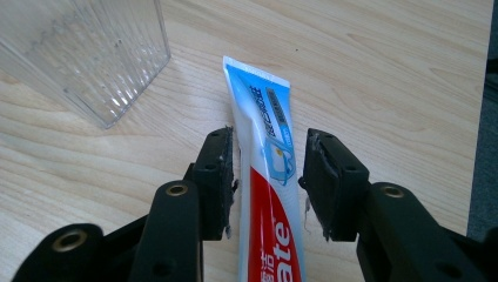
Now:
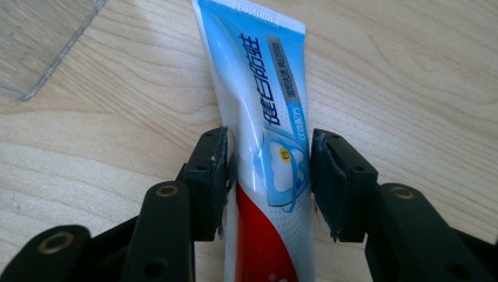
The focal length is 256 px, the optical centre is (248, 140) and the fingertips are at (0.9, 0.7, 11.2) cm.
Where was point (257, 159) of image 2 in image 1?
[262, 153]
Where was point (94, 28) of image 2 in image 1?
[153, 85]
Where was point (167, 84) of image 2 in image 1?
[199, 118]
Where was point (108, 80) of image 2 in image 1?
[161, 116]
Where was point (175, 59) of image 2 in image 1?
[205, 103]
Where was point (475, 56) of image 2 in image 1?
[404, 101]
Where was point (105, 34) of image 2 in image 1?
[160, 88]
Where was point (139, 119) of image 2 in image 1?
[180, 140]
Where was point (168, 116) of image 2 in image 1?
[199, 139]
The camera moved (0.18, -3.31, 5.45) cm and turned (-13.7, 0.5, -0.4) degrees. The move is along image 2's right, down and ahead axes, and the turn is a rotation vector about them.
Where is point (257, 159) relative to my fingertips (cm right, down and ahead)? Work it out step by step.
Match in image 1: (262, 153)
Lens distortion: small
With the camera's turn undone = (262, 153) rotated by (13.7, -0.5, 0.4) degrees = (260, 91)
Parallax in y = 91 - 159 = -68 px
Pixels from centre = 91 - 140 = -49 px
Depth = (focal length * move down - pixels from centre * move ahead) / parallax = (256 * (-3.31) - (-49) * 5.45) / (-68) = (-847.36 - (-267.05)) / (-68) = -580.31 / (-68) = 8.5 cm
Right of the camera = (x - centre x) * depth / focal length = (257 - 248) * 8.5 / 256 = 0.3 cm
Down from the camera = (y - centre y) * depth / focal length = (159 - 140) * 8.5 / 256 = 0.6 cm
Offset = (right, down, depth) - fingertips = (0.3, 0.6, 8.5) - (0.9, 0.7, 11.2) = (-0.6, -0.1, -2.7) cm
Between the fingers? maybe
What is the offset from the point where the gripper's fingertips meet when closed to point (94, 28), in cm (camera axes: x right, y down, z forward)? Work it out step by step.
Match in image 1: (153, 85)
Lens distortion: small
With the camera's turn undone = (153, 85) rotated by (13.7, -0.5, 0.4) degrees = (143, 15)
Parallax in x = 143 - 94 = 49 px
Pixels from centre = 143 - 248 = -105 px
Depth = (focal length * move right - pixels from centre * move ahead) / parallax = (256 * 0.18 - (-105) * 5.45) / 49 = (46.08 - (-572.25)) / 49 = 618.33 / 49 = 12.6 cm
Right of the camera = (x - centre x) * depth / focal length = (94 - 248) * 12.6 / 256 = -7.6 cm
Down from the camera = (y - centre y) * depth / focal length = (28 - 140) * 12.6 / 256 = -5.5 cm
Offset = (right, down, depth) - fingertips = (-7.6, -5.5, 12.6) - (0.9, 0.7, 11.2) = (-8.5, -6.2, 1.4) cm
Between the fingers? no
